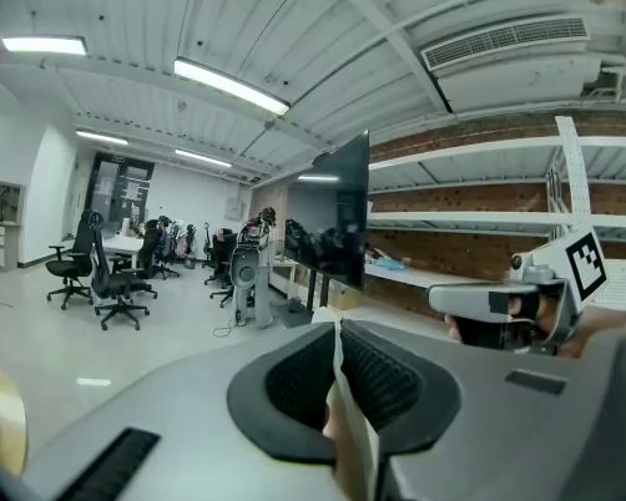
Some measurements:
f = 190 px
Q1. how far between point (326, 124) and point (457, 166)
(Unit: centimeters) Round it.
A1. 195 cm

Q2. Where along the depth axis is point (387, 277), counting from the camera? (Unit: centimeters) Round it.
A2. 117 cm

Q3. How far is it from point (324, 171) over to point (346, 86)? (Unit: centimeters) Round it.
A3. 137 cm

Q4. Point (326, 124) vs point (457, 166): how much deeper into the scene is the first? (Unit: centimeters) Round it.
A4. 130 cm

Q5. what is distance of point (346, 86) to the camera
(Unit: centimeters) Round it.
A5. 152 cm

